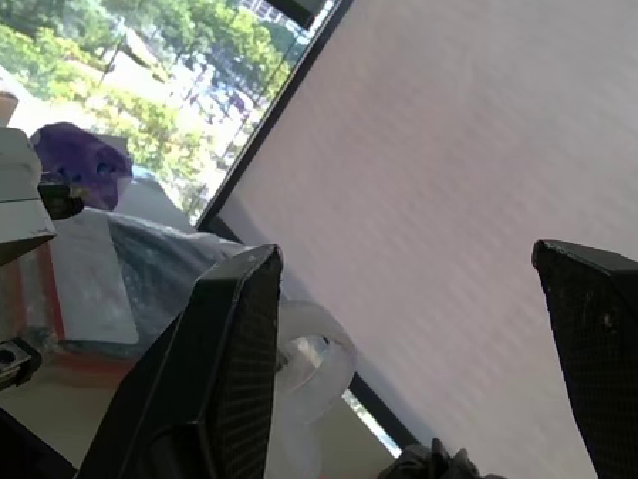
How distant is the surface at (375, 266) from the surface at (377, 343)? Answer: The distance from the surface at (377, 343) to the surface at (375, 266) is 116 mm.
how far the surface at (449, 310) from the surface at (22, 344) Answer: As the crow flies, the surface at (449, 310) to the surface at (22, 344) is 657 mm.
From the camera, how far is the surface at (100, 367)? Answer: Along the camera's viewing axis, the surface at (100, 367) is 427 mm out.
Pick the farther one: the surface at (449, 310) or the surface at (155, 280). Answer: Of the surface at (449, 310) and the surface at (155, 280), the more remote from the camera is the surface at (449, 310).
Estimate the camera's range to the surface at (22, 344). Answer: The surface at (22, 344) lies at roughly 193 mm from the camera.
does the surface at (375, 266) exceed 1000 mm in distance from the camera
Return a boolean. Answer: false
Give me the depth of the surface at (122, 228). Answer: In this image, the depth of the surface at (122, 228) is roughly 503 mm.
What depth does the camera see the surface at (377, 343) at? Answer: Measured from the camera, the surface at (377, 343) is 841 mm away.
